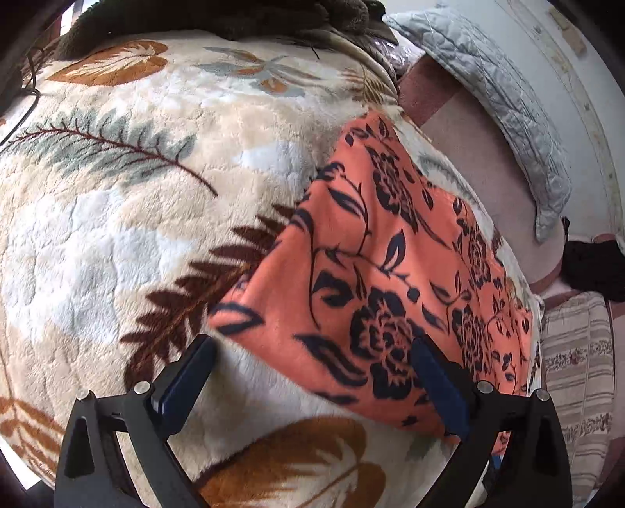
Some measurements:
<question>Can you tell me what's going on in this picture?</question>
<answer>A two-fingered gripper is held over an orange floral cloth lying on a cream leaf-print blanket, with pillows or cushions off to the right.</answer>
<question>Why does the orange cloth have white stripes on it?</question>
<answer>It has dark flowers, not white stripes.</answer>
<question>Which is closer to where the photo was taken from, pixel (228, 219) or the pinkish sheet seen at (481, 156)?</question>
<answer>Looks like pixel (228, 219).</answer>
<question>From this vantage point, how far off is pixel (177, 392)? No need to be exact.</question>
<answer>That's 7 cm.</answer>
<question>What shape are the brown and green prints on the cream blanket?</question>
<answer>They are leaf-shaped.</answer>
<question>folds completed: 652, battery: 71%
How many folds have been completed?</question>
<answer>652 folds</answer>
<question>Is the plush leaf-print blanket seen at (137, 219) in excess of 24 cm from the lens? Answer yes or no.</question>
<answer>No.</answer>
